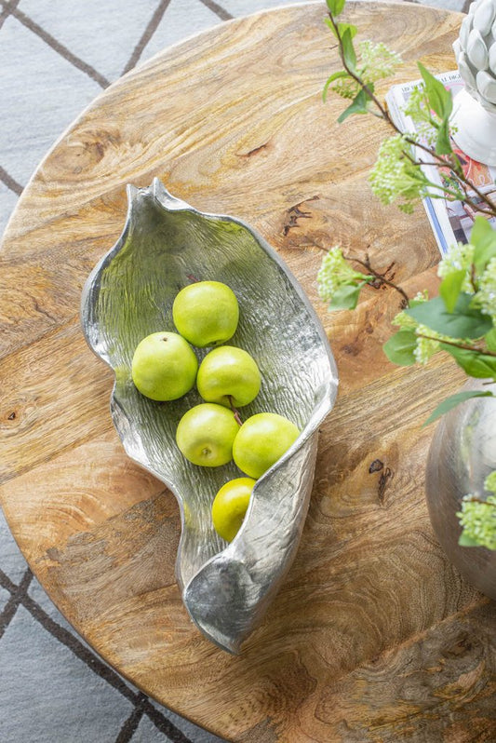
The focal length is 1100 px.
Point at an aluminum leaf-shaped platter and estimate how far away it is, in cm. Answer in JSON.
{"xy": [283, 392], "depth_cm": 131.5}
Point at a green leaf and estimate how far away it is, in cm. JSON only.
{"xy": [452, 319], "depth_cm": 80.5}
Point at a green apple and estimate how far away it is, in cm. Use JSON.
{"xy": [164, 366], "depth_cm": 126.4}
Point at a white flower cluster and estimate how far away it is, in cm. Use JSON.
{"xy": [396, 174], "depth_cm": 87.8}
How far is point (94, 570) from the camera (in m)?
1.295
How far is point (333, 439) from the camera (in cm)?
135.7
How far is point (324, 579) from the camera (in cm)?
130.3
